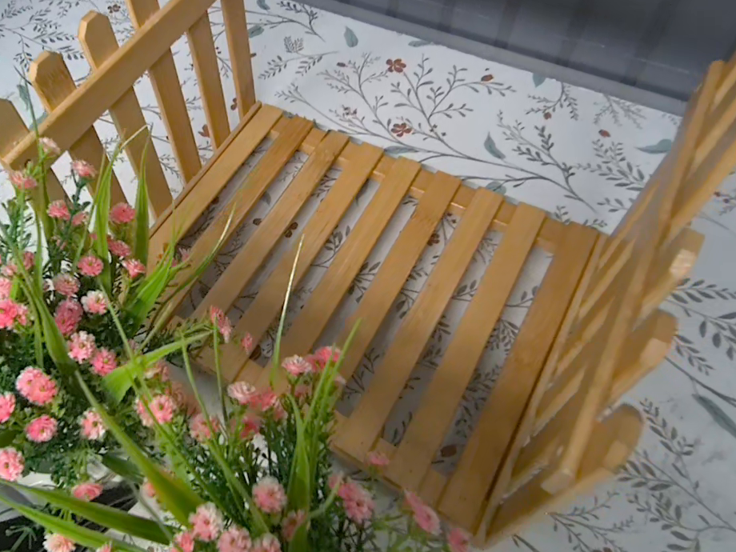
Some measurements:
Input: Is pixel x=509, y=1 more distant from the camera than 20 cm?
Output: Yes
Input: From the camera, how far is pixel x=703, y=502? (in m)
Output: About 0.337 m
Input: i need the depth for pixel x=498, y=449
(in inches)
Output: About 12.8 in
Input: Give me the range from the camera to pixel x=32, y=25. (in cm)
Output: About 54.6 cm
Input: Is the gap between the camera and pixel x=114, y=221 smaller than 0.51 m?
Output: Yes
